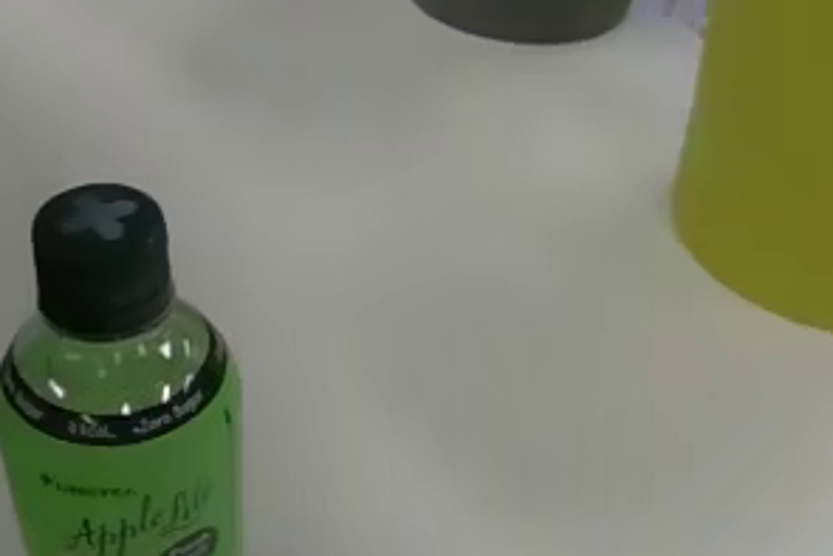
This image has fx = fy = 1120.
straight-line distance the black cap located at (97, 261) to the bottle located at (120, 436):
4.4 cm.
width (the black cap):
2.9 cm.
